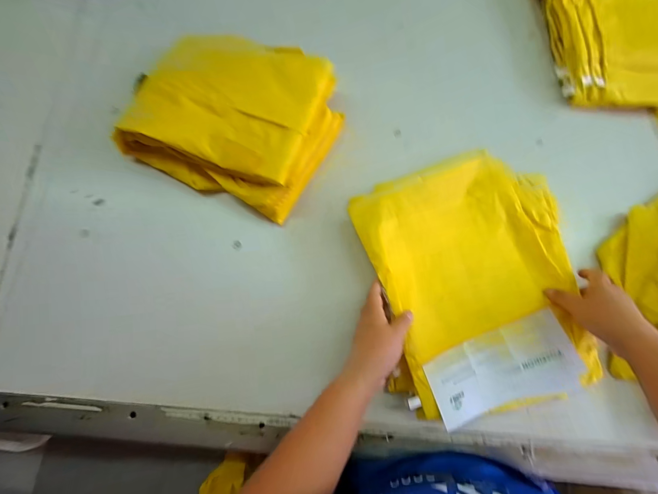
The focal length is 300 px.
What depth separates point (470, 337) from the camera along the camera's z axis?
0.424 metres

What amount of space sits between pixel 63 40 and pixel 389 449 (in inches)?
34.36

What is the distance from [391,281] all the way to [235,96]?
0.350 m

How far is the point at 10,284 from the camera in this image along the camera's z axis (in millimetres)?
484

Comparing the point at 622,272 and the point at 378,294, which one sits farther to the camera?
the point at 622,272

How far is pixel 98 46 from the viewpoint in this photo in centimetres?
59.1

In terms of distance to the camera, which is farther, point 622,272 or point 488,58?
point 488,58

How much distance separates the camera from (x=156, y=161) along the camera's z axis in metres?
0.495

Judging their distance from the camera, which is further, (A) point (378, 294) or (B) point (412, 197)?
(B) point (412, 197)

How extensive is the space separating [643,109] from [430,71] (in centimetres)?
37.2

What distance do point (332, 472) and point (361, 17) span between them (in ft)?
2.334

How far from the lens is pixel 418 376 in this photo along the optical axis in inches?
15.58

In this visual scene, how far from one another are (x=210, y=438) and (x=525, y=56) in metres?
0.812

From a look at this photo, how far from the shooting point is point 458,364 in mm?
415

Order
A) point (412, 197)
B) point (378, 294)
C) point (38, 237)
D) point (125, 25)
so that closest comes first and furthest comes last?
point (378, 294)
point (412, 197)
point (38, 237)
point (125, 25)

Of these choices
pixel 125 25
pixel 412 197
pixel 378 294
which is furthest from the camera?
pixel 125 25

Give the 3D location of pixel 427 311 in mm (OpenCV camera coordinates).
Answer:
(138, 90, 424)

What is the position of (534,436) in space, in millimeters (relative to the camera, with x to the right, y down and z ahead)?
(291, 268, 430)

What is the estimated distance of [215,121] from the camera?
44.1cm

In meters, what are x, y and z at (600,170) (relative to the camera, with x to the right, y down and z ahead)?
(0.454, -0.128, 0.508)

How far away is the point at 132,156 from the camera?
50.1 centimetres

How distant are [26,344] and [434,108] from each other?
2.772ft

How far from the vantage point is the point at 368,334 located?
1.156 ft
